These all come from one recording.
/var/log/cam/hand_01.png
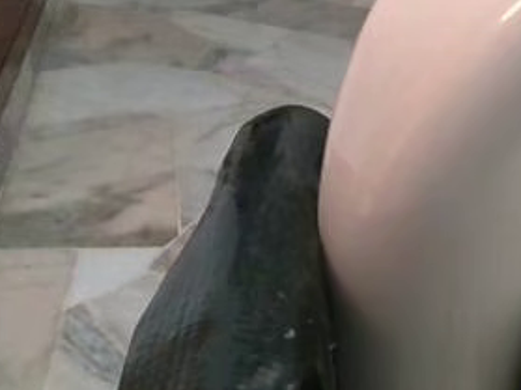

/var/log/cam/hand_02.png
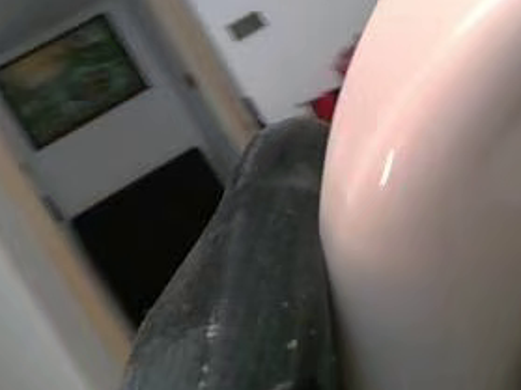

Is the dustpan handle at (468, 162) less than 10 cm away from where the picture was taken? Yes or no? yes
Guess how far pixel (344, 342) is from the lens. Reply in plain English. Its depth is about 6.5 cm.
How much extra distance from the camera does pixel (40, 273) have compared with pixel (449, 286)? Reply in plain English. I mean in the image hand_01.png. Depth difference is 101.7 cm.
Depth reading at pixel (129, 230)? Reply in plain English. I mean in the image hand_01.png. It's roughly 117.6 cm from the lens.
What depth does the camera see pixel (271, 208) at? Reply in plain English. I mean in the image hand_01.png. Around 6.5 cm.
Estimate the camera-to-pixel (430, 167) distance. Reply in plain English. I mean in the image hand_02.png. 5.6 cm.
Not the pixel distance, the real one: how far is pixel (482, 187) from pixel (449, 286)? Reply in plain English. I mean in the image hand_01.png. Close to 0.9 cm.
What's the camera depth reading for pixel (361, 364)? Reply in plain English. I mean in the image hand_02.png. 6.5 cm from the camera.
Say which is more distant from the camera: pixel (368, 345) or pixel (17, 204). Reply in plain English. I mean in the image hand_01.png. I'd go with pixel (17, 204).
